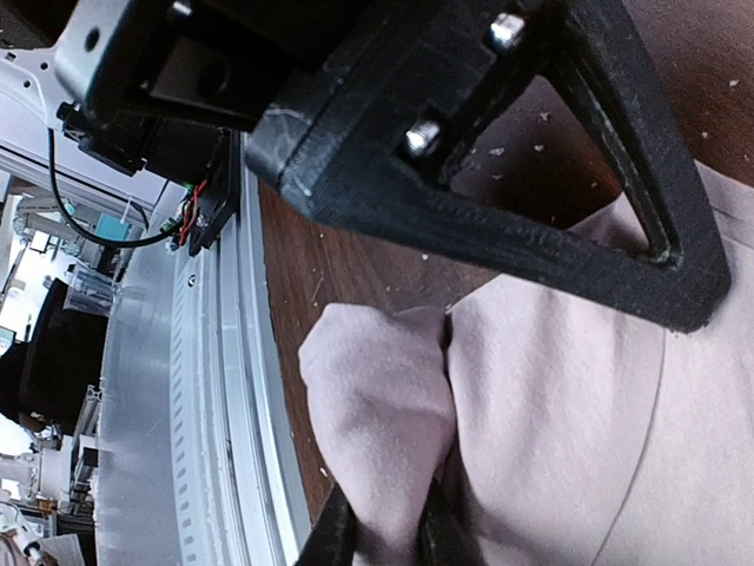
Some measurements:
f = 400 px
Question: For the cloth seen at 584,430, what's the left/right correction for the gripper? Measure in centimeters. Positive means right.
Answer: 4.3

